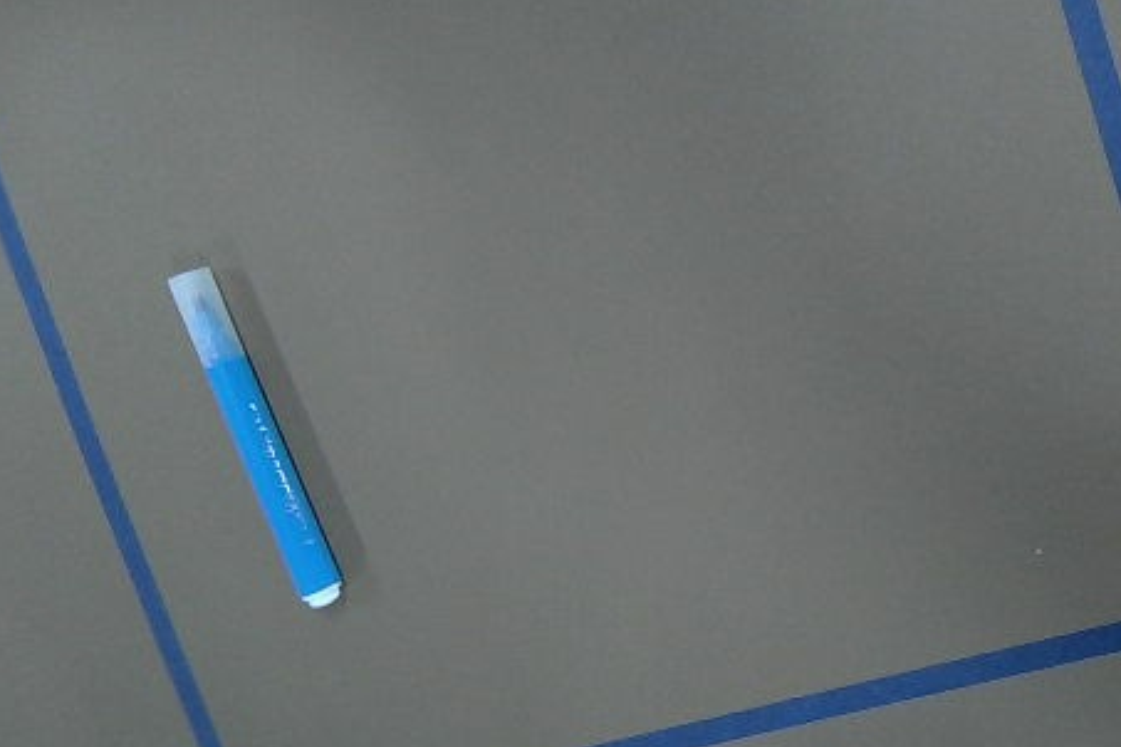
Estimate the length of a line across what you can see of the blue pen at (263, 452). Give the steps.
Actual span ≈ 13.3 cm
Edge pixels: (188, 273), (327, 604)
Apparent span = √((327 − 188)² + (604 − 273)²) = 359 px
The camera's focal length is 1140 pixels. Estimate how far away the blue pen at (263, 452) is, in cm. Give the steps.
Distance from the camera = focal length × actual span / apparent span = 1140 × 13.3 / 359 = 42.2 cm
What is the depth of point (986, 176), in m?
0.365
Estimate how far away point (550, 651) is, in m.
0.421
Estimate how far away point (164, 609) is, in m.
0.454
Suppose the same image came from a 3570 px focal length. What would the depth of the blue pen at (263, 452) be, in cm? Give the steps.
Distance from the camera = focal length × actual span / apparent span = 3570 × 13.3 / 359 = 132.3 cm
